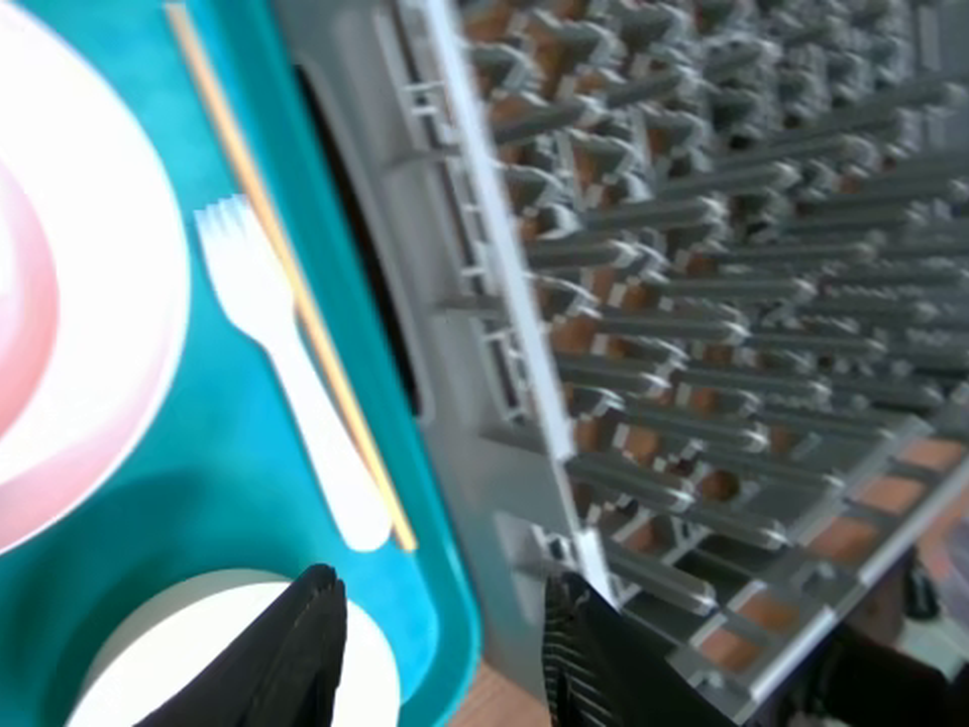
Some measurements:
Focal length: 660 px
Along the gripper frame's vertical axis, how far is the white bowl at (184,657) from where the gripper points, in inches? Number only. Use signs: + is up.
-4.3
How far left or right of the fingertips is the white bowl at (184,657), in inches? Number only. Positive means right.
-3.4
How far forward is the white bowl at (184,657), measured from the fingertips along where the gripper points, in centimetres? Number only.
8.0
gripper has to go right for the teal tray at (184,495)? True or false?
False
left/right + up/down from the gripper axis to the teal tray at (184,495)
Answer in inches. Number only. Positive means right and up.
[-4.0, -3.4]
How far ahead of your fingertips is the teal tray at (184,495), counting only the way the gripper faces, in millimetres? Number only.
136
